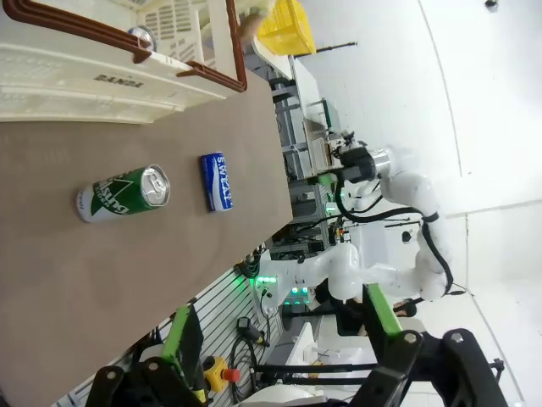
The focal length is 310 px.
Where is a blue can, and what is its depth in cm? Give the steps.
Position in the image: (218, 181)
Endpoints: (211, 153), (220, 211)
Apparent span = sqrt((220 - 211)^2 + (211 - 153)^2) = 59 px
Actual span: about 12.9 cm
Distance = focal length * actual span / apparent span = 310 * 12.9 / 59 = 67.8 cm
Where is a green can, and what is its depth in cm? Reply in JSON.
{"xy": [123, 193], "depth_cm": 32.6}
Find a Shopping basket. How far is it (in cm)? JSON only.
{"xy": [102, 80], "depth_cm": 26.7}
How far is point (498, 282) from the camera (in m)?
4.151
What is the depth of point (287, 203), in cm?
125.1
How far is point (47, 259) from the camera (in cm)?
31.0
